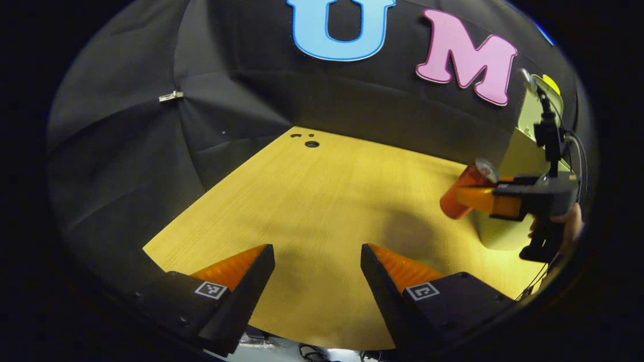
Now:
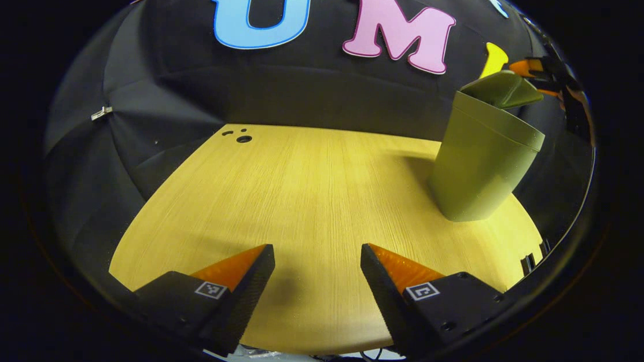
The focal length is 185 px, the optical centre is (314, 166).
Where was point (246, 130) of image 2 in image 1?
[314, 135]
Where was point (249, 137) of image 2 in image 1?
[317, 143]
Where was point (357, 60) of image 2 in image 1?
[428, 84]
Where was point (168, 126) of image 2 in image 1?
[237, 120]
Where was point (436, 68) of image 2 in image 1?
[499, 99]
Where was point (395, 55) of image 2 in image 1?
[463, 83]
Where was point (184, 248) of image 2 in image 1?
[243, 236]
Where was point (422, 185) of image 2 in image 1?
[467, 212]
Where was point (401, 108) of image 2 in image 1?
[461, 135]
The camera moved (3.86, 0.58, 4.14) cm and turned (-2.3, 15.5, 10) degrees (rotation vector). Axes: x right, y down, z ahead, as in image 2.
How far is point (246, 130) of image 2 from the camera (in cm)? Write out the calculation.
Same point in image 1: (314, 135)
Lens distortion: too large to triangulate
Estimated depth ≈ 67.7 cm
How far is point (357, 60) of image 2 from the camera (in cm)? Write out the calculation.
Same point in image 1: (428, 84)
Lens distortion: too large to triangulate
Estimated depth ≈ 46.5 cm
